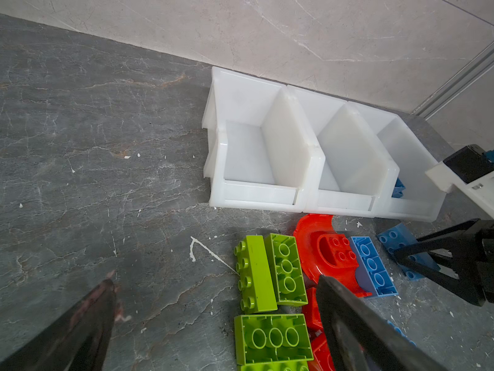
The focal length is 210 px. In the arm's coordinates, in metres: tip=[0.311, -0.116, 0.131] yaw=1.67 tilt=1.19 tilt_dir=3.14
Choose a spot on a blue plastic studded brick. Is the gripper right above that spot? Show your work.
Blue plastic studded brick: at (373, 279)
Spot straight below the gripper: (182, 331)
Offset right in the image ~ 0.214 m
Offset up in the image ~ 0.049 m
Image right, in the arm's axes = (cos(yaw), sin(yaw)) = (cos(1.67), sin(1.67)) = (-0.099, 0.995)
Image up, in the arm's axes = (-sin(yaw), cos(yaw)) = (-0.995, -0.099)
Move = offset right * image right + offset up * image up = 0.214 * (-0.099, 0.995) + 0.049 * (-0.995, -0.099) = (-0.070, 0.208) m
New position = tip + move = (0.311, -0.116) + (-0.070, 0.208) = (0.241, 0.092) m
Length of the move = sqrt((-0.070)**2 + 0.208**2) = 0.219 m
Lined up (within 0.02 m)? 0.219 >= 0.02, so no
